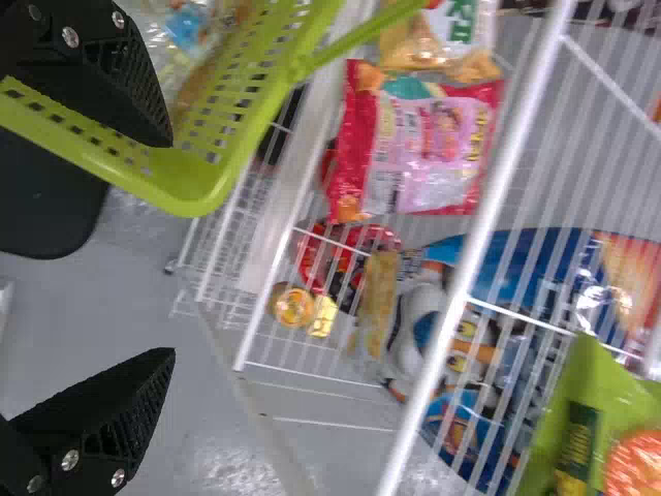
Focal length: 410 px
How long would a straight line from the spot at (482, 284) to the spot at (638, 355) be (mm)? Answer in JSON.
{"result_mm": 144}
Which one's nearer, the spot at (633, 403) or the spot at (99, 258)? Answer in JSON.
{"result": "spot at (633, 403)"}
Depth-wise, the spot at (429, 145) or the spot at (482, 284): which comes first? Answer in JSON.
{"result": "spot at (482, 284)"}
